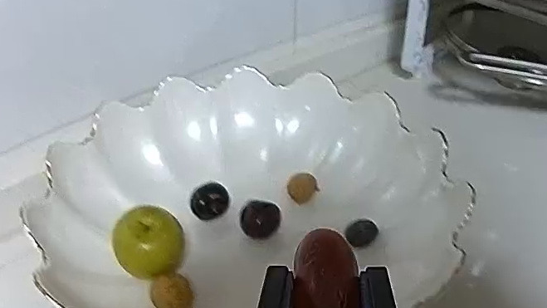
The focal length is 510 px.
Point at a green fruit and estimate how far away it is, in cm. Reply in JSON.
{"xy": [148, 237], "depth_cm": 29.9}
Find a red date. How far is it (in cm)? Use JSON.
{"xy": [324, 260], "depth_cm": 12.4}
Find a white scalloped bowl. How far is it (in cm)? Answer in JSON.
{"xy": [250, 132], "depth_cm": 42.4}
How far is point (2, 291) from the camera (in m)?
0.306
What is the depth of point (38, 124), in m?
0.351
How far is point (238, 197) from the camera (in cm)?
39.2
